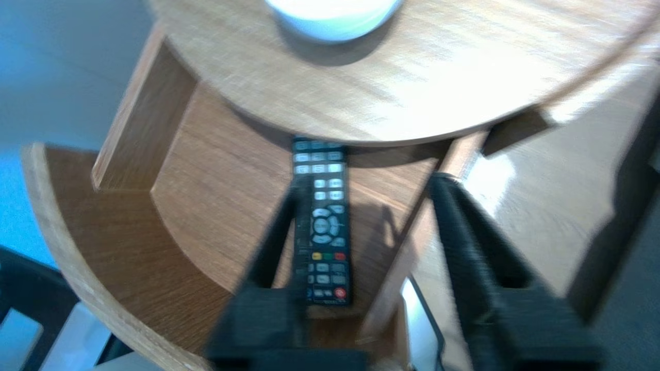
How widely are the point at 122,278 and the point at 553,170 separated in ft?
2.377

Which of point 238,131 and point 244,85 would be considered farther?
point 238,131

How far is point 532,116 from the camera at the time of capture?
0.197m

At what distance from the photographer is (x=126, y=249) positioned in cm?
28.9

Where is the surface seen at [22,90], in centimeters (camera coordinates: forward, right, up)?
(63.9, -59.6, 18.5)

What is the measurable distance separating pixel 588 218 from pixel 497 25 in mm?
611

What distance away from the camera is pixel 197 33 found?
22.6 centimetres

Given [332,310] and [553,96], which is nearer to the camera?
[553,96]

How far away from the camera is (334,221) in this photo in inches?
11.95

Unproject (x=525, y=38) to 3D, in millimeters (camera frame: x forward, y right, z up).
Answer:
(189, 112, 85)

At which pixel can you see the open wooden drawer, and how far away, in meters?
(217, 205), 0.342 meters

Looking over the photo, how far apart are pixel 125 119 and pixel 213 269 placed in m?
0.164

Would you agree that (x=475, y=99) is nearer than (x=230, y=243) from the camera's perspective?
Yes

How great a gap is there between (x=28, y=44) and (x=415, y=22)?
29.83 inches

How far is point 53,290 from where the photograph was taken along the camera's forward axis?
1.209 feet

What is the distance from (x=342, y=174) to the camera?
12.01 inches

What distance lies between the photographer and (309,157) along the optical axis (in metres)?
0.311

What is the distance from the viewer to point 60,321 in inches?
14.03

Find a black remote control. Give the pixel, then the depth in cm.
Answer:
(322, 226), 30.5 cm
